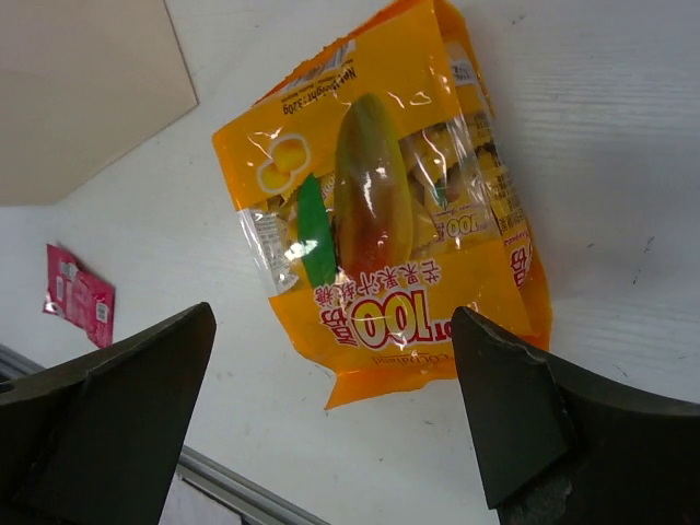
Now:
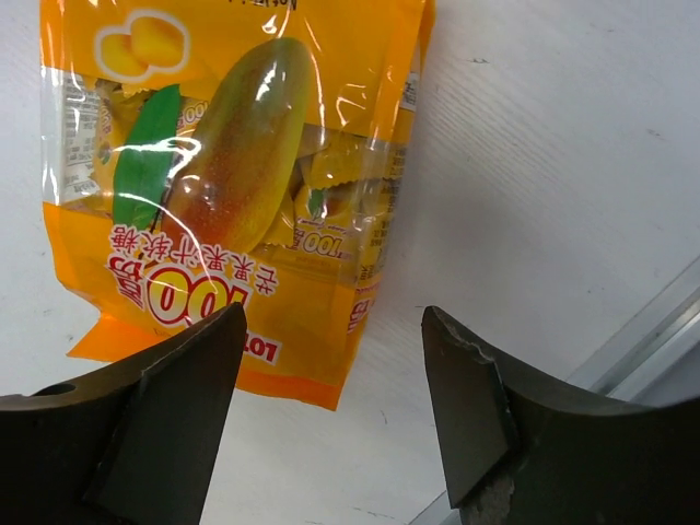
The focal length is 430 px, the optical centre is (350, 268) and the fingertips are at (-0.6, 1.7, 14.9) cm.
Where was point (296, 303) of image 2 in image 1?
[461, 277]
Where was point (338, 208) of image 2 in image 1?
[458, 190]
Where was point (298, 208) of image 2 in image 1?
[429, 208]
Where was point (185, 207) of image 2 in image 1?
[352, 251]
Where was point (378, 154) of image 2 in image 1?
[461, 129]
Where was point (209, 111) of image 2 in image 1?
[337, 176]
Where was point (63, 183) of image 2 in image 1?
[275, 282]
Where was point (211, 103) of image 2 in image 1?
[336, 170]
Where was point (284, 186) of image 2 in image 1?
[408, 195]
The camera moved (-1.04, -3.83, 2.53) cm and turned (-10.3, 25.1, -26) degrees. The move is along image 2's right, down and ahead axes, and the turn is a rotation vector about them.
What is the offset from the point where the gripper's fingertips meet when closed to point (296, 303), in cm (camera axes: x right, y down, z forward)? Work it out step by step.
In image 1: (461, 277)
Lens distortion: small
Without the rotation = (461, 277) rotated by (10.3, -25.1, 26) degrees = (278, 206)
Disparity in y = 206 - 303 = -97 px
Pixels from centre = 206 - 268 = -62 px
Depth = (focal length · move down - pixels from centre · move ahead) / disparity = (430 · (-3.83) - (-62) · 2.53) / (-97) = (-1646.9 - (-156.86)) / (-97) = -1490.04 / (-97) = 15.4 cm
Right of the camera = (x - centre x) · depth / focal length = (296 - 350) · 15.4 / 430 = -1.9 cm
Down from the camera = (y - centre y) · depth / focal length = (303 - 268) · 15.4 / 430 = 1.3 cm
Offset = (right, down, depth) - fingertips = (-1.9, 1.3, 15.4) - (-0.6, 1.7, 14.9) = (-1.3, -0.4, 0.5) cm
Would the fingertips close on that exact spot? maybe
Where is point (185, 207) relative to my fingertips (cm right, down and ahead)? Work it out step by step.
In image 1: (352, 251)
Lens distortion: small
Without the rotation = (352, 251) rotated by (10.3, -25.1, 26) degrees = (183, 125)
Disparity in y = 125 - 207 = -82 px
Pixels from centre = 125 - 268 = -143 px
Depth = (focal length · move down - pixels from centre · move ahead) / disparity = (430 · (-3.83) - (-143) · 2.53) / (-82) = (-1646.9 - (-361.79)) / (-82) = -1285.11 / (-82) = 15.7 cm
Right of the camera = (x - centre x) · depth / focal length = (185 - 350) · 15.7 / 430 = -6.0 cm
Down from the camera = (y - centre y) · depth / focal length = (207 - 268) · 15.7 / 430 = -2.2 cm
Offset = (right, down, depth) - fingertips = (-6.0, -2.2, 15.7) - (-0.6, 1.7, 14.9) = (-5.4, -3.9, 0.8) cm
Would the fingertips close on that exact spot? no
